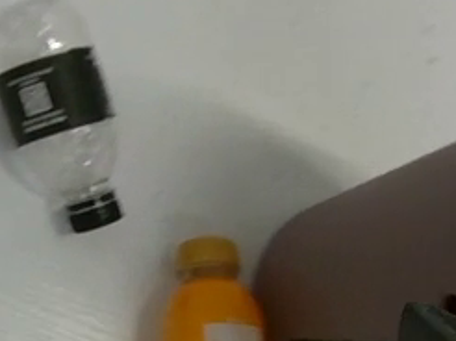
Input: Can I get the width of the dark label at (52, 93), in cm?
Output: 5.6
